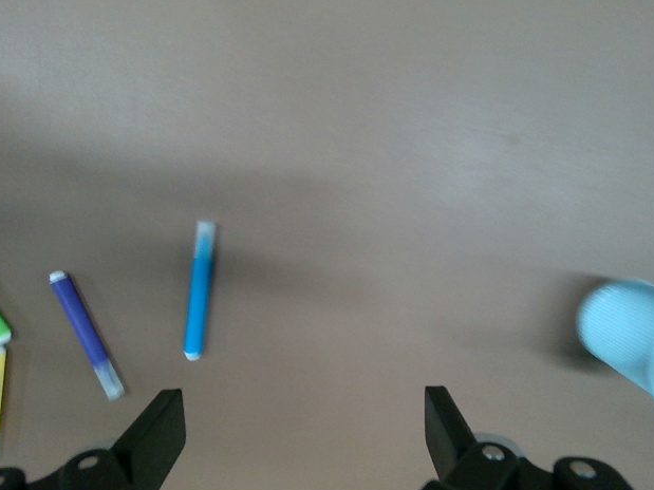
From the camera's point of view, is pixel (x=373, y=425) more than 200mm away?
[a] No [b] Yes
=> b
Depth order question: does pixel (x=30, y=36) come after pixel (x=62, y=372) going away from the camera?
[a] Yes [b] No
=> b
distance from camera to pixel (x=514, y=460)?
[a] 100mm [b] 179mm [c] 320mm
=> a
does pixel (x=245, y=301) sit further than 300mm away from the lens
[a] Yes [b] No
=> a
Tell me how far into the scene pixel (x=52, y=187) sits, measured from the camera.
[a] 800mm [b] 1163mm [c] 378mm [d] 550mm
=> c
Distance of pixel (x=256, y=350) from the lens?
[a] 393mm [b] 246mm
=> a
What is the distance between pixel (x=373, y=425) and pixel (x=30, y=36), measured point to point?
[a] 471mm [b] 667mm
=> a
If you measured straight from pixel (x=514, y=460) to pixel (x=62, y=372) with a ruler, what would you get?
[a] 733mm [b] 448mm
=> b
